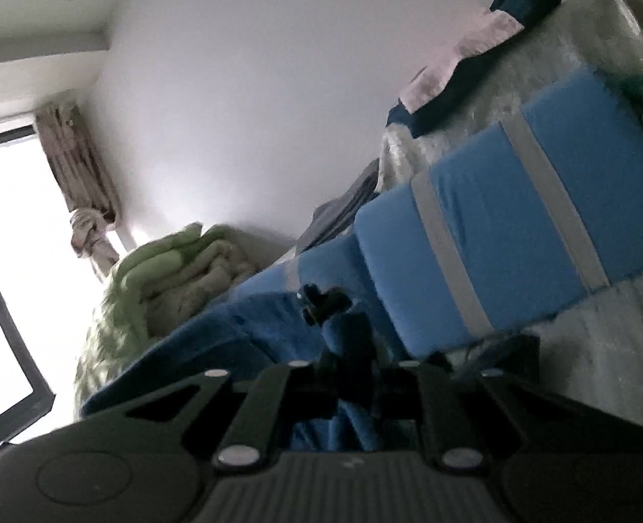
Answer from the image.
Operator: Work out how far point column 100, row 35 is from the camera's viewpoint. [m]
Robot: 1.467 m
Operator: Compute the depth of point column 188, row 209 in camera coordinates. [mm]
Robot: 1501 mm
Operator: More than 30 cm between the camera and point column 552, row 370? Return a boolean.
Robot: True
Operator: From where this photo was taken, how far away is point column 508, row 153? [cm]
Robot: 53.9 cm
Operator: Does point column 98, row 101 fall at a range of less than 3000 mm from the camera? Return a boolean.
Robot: True
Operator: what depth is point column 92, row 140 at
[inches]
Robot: 70.2 in
